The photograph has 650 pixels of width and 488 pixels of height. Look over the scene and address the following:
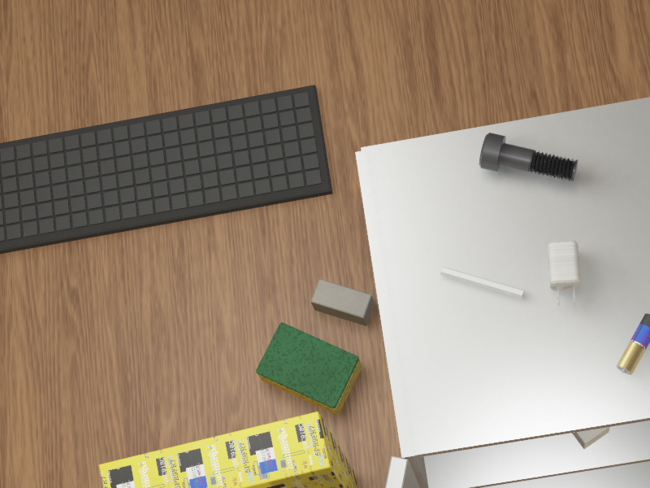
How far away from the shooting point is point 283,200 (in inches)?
69.76

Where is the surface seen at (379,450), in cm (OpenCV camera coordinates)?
(5.7, 21.7, 168.0)

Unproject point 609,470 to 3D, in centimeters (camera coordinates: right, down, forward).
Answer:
(29.1, 23.1, 163.3)

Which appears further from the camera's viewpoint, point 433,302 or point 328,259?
point 328,259

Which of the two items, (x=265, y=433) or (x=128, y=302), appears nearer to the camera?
(x=265, y=433)

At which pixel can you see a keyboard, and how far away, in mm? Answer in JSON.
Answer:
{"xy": [162, 169], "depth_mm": 1794}

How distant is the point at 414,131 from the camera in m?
1.79

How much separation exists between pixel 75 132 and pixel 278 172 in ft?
0.80

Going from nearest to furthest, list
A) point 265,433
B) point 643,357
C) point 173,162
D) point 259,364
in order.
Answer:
point 643,357
point 265,433
point 259,364
point 173,162

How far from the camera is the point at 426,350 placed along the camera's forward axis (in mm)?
1315

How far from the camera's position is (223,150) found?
5.879ft

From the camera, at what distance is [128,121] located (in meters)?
1.82

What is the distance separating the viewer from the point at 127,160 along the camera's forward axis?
1803mm

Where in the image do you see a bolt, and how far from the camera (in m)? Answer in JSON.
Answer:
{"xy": [523, 159], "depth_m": 1.331}

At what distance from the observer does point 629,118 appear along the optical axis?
1.36 metres

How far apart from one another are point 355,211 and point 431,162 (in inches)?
15.99

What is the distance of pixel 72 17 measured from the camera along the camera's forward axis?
1889mm

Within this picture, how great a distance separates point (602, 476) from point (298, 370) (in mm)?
331

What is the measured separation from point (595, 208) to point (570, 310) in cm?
9.1
